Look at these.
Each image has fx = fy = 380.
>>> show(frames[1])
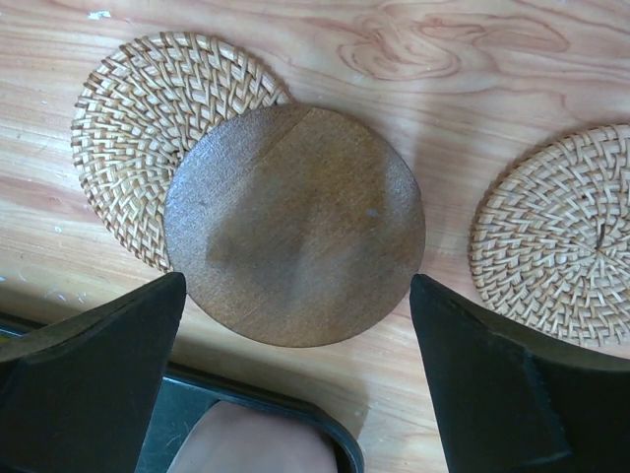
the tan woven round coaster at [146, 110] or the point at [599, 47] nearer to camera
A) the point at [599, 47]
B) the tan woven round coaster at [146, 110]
A
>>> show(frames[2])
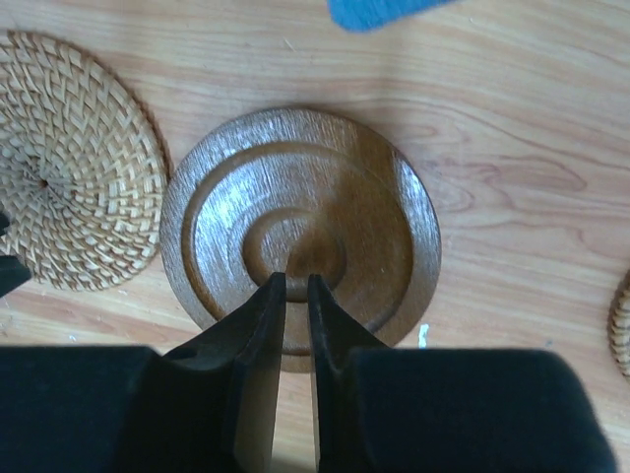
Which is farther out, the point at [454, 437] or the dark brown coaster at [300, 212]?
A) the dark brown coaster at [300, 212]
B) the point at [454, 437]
A
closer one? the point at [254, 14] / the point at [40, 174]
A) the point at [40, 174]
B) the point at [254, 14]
B
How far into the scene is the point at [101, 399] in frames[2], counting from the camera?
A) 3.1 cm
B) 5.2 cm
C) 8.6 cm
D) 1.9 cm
A
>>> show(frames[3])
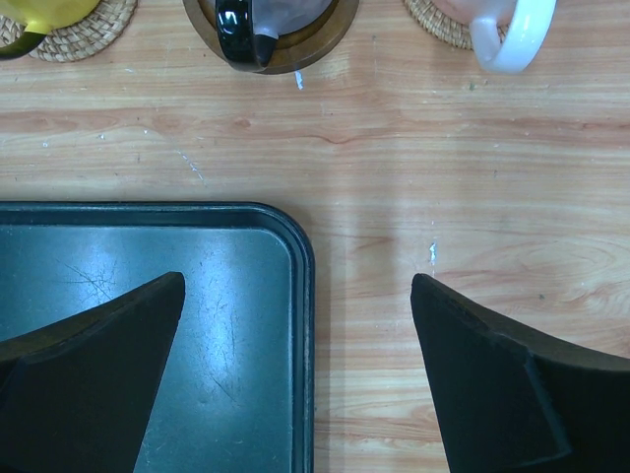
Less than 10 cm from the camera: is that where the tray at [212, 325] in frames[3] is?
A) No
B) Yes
A
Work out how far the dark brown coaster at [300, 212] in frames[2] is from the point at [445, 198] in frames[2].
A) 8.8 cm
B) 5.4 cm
B
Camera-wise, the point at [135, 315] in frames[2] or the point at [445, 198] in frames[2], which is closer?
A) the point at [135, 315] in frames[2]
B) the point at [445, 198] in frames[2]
B
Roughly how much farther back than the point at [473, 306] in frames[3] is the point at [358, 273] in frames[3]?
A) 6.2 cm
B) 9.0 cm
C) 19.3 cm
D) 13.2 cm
D
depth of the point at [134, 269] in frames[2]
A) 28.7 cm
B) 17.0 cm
B
